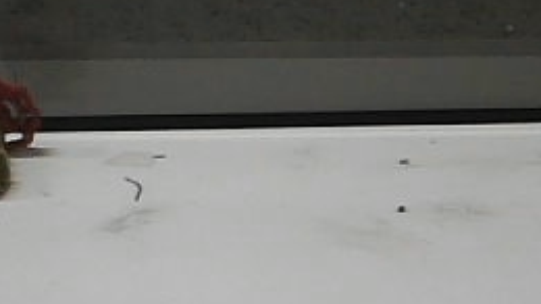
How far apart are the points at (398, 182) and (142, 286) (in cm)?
17.3
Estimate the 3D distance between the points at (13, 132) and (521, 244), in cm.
31.2
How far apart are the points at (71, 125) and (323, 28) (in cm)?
17.7
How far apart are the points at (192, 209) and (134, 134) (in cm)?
11.9
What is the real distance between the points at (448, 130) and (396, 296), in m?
0.212
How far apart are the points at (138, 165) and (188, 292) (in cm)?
16.2
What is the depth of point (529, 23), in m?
0.621
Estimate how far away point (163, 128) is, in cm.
66.4
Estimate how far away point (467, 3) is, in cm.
61.8
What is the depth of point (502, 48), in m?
0.645
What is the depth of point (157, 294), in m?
0.473
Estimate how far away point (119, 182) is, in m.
0.587
